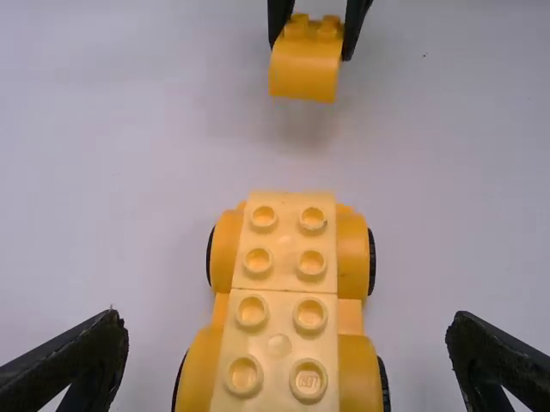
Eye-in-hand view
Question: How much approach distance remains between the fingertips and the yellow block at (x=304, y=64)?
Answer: Approximately 0.098 meters.

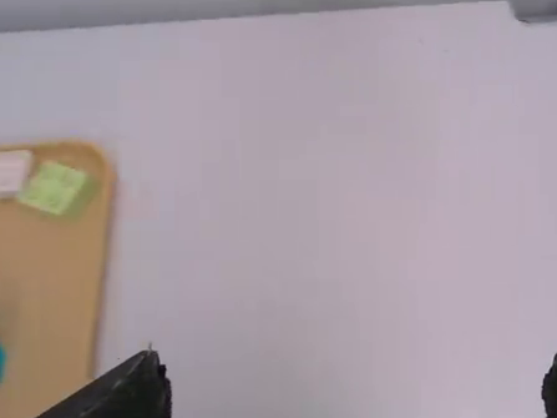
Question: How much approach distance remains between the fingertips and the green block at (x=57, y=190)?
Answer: Approximately 0.206 meters.

